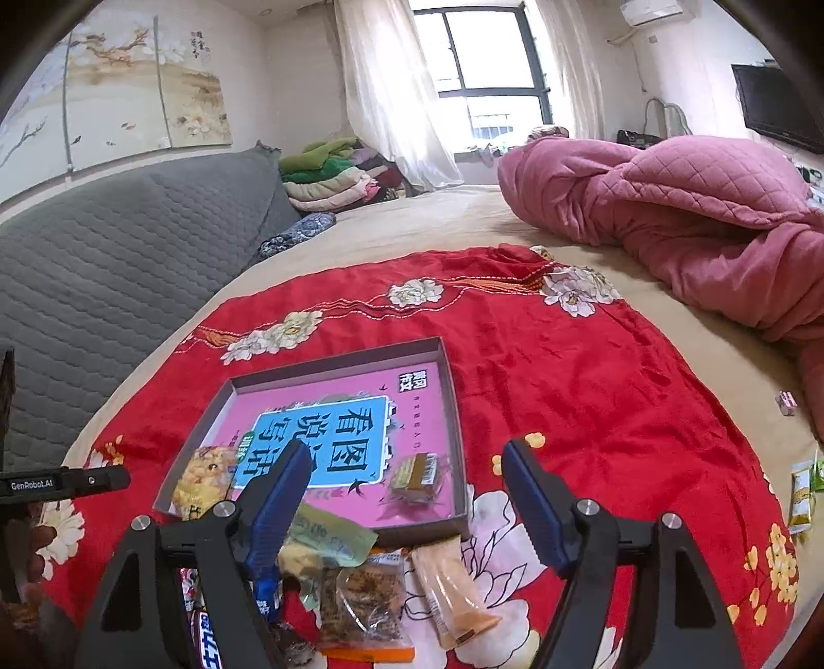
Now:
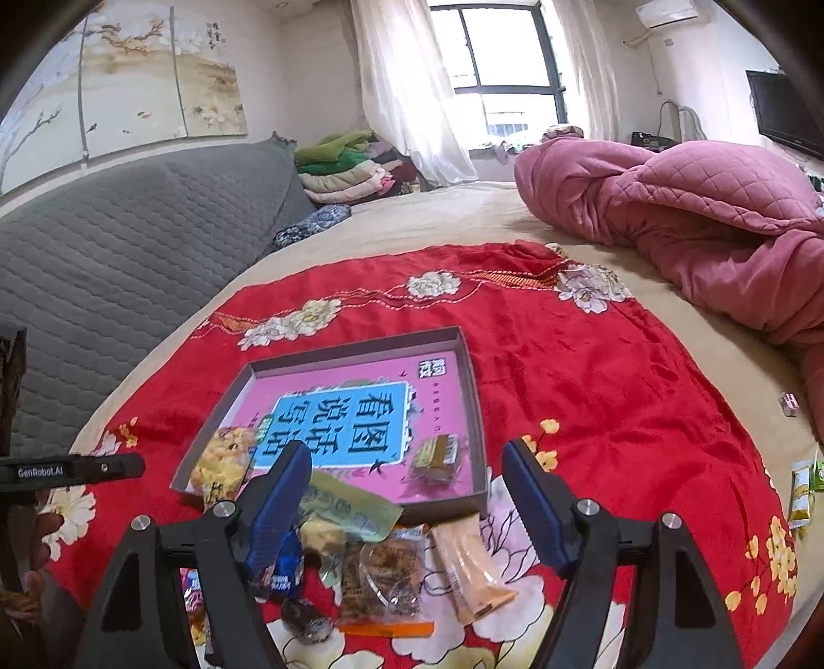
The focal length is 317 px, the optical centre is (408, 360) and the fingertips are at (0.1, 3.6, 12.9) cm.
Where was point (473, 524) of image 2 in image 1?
[453, 547]
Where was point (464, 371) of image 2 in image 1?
[445, 383]
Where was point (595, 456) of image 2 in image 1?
[583, 470]
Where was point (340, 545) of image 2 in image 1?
[318, 569]
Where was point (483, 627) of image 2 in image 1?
[466, 652]
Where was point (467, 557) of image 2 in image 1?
[447, 582]
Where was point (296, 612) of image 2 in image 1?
[276, 635]
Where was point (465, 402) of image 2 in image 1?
[447, 417]
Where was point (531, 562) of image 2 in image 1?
[516, 585]
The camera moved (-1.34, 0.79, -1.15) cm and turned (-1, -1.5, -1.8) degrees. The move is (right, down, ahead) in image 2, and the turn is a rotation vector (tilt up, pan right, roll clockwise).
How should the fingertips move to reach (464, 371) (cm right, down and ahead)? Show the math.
Same point in image 1: (445, 383)
Lens distortion: small
Corrected for the turn = (445, 383) rotated by (1, 1.5, 1.8) degrees = (453, 379)
Parallax in x = 453 - 464 = -11 px
Pixels from centre = 453 - 408 = 45 px
Depth = (focal length · move right - pixels from centre · move ahead) / parallax = (317 · (-1.34) - 45 · (-1.15)) / (-11) = (-424.78 - (-51.75)) / (-11) = -373.03 / (-11) = 33.9 cm
Right of the camera = (x - centre x) · depth / focal length = (464 - 408) · 33.9 / 317 = 6.0 cm
Down from the camera = (y - centre y) · depth / focal length = (371 - 360) · 33.9 / 317 = 1.2 cm
Offset = (right, down, depth) - fingertips = (6.0, 1.2, 33.9) - (0.1, 3.6, 12.9) = (5.9, -2.4, 21.0) cm
Between the fingers? no
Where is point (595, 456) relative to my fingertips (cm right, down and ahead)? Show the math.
Same point in image 1: (583, 470)
Lens distortion: too large to triangulate
Depth ≈ 22.6 cm
Right of the camera ≈ 15.9 cm
Down from the camera ≈ 8.2 cm
Offset = (right, down, depth) - fingertips = (15.9, 8.2, 22.6) - (0.1, 3.6, 12.9) = (15.8, 4.6, 9.7) cm
Between the fingers? no
